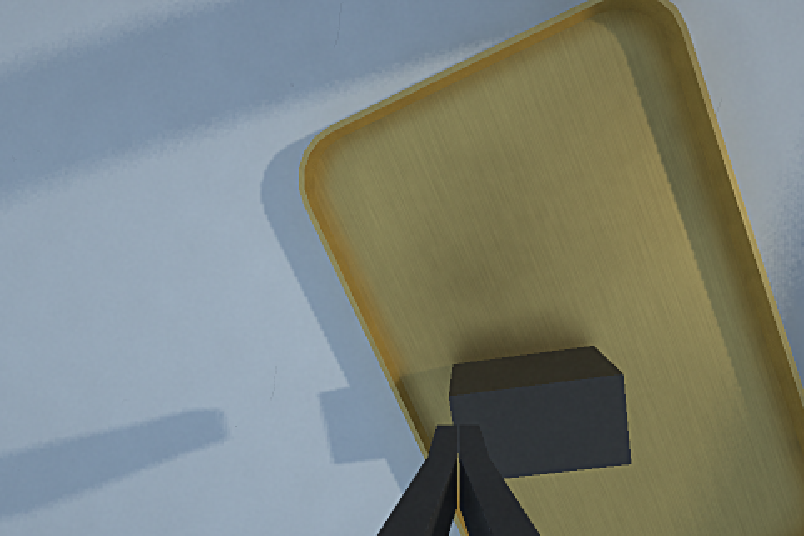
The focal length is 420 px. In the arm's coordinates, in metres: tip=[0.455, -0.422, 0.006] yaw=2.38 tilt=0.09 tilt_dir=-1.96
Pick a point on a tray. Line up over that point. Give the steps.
Tray: at (608, 252)
Spot straight below the gripper: (461, 401)
Offset right in the image ≈ 0.073 m
Offset up in the image ≈ 0.061 m
Image right, in the arm's axes = (cos(yaw), sin(yaw)) = (cos(2.38), sin(2.38)) = (-0.724, 0.690)
Image up, in the arm's axes = (-sin(yaw), cos(yaw)) = (-0.690, -0.724)
Move = offset right × image right + offset up × image up = 0.073 × (-0.724, 0.690) + 0.061 × (-0.690, -0.724) = (-0.095, 0.006) m
Goal = tip + move = (0.455, -0.422) + (-0.095, 0.006) = (0.360, -0.416) m
Distance to move = √((-0.095)² + 0.006²) = 0.095 m
Lined up to begin with (within 0.02 m)? 0.095 ≥ 0.02, so no
